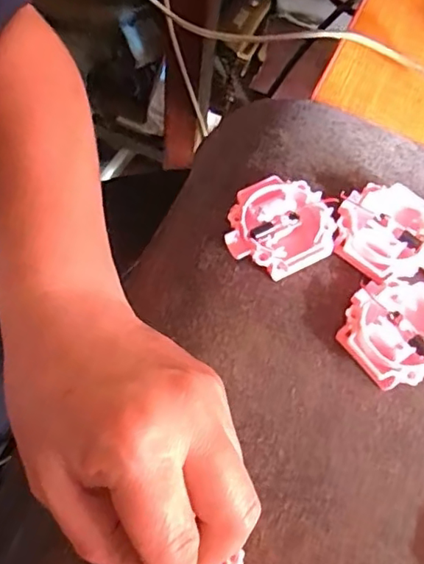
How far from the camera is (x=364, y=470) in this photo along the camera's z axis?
0.255 meters

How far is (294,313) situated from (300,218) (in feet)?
0.165

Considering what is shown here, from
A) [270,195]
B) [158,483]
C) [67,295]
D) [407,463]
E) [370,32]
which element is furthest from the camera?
[370,32]

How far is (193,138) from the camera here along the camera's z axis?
0.707 meters

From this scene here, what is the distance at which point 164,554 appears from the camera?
0.179 meters

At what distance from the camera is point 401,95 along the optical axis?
0.361 metres

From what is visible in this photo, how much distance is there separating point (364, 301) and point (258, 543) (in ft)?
0.411

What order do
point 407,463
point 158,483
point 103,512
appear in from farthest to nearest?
point 407,463 → point 103,512 → point 158,483

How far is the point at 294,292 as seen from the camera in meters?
0.290

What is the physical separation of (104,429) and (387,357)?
14.6cm

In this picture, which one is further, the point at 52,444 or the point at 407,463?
the point at 407,463

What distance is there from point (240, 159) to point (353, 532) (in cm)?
21.1

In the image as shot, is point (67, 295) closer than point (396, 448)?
Yes

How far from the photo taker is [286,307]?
28.5cm

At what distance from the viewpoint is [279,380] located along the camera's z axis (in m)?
0.269

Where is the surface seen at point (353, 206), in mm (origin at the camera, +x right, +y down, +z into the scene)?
(74, -39, 298)

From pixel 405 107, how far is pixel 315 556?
0.873 ft

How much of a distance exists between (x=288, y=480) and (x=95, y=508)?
0.093m

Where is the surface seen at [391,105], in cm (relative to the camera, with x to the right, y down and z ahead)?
(11.1, -10.9, 36.0)

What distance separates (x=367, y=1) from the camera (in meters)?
0.388

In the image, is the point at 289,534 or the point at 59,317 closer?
the point at 59,317

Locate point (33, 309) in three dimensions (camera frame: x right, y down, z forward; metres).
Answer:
(-0.074, 0.012, 0.223)

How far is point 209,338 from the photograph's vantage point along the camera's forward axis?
273mm
